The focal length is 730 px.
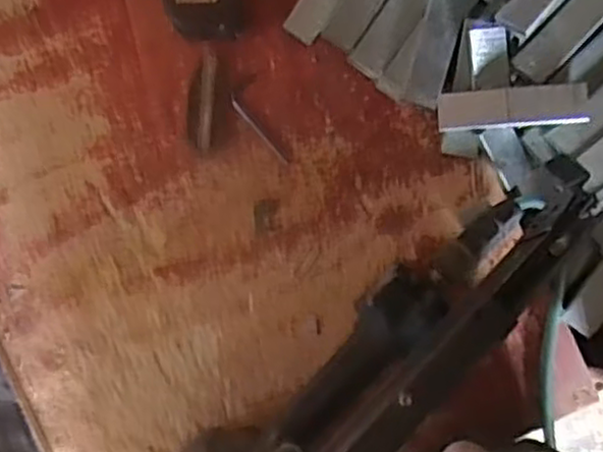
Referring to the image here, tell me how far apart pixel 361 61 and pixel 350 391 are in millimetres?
244

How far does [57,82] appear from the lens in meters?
0.574

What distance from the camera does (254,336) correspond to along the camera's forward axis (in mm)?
583

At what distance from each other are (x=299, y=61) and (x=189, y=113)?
95mm

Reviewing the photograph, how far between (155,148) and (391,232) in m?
0.198

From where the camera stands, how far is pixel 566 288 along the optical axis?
572 millimetres

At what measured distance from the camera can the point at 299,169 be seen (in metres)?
0.575

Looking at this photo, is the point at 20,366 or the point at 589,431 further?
the point at 589,431

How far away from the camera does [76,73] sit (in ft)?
1.879

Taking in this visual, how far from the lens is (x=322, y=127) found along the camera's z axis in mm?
572

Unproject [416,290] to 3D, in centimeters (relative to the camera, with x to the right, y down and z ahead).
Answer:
(7.9, 4.5, 52.2)

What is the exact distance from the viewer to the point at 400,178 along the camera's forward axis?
576 millimetres

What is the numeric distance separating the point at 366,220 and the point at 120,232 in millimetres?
196

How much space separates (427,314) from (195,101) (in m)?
0.241

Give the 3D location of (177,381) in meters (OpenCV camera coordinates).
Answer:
(-0.100, 0.125, 0.586)

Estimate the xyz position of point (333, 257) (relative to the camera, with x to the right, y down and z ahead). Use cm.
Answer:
(2.4, 2.4, 58.1)

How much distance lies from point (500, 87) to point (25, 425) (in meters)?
0.453

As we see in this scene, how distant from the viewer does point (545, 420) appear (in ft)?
1.904

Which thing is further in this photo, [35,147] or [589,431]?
[589,431]

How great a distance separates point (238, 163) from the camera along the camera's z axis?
0.576 m

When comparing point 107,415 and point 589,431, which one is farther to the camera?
point 589,431
